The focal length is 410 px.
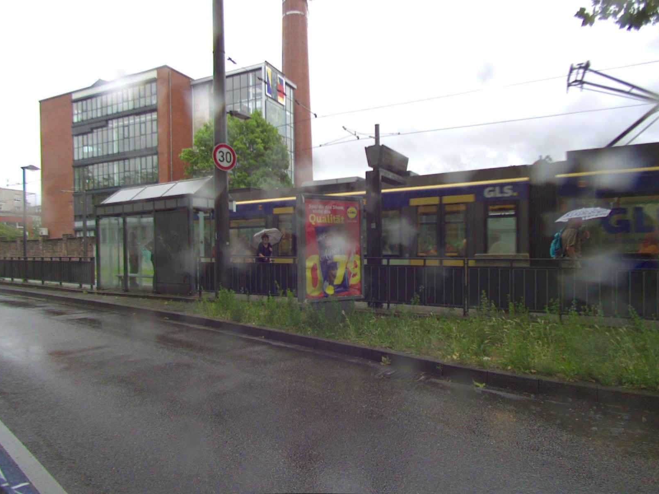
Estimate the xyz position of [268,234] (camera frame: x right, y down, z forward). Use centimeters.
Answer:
(-167, -32, 1112)

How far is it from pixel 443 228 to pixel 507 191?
1.59m

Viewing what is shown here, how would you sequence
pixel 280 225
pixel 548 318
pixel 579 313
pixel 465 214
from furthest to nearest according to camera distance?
pixel 280 225
pixel 465 214
pixel 548 318
pixel 579 313

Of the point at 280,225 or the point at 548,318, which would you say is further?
the point at 280,225

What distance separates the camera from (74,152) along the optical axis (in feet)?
140

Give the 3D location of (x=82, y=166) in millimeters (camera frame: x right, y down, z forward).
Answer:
(-25507, -8120, 41453)

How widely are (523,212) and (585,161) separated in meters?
1.54

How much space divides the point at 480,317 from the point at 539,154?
4.35 metres

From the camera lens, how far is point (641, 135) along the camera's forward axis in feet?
27.9

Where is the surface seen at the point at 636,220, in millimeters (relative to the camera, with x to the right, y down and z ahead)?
(5991, -499, 8307)

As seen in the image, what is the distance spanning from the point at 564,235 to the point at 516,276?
48.4 inches

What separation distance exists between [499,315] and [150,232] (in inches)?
355

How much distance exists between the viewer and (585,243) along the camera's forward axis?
7.04 meters

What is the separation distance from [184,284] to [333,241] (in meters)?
4.97

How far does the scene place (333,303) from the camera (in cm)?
726

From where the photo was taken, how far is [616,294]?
20.7 feet

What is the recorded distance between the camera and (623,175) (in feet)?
27.7

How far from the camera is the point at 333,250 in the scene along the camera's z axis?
24.4 ft

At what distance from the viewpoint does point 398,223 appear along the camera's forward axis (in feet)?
34.1

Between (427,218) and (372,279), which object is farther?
(427,218)

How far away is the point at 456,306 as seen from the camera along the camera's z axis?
720 cm

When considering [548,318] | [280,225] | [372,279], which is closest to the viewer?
[548,318]

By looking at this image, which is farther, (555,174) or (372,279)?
(555,174)
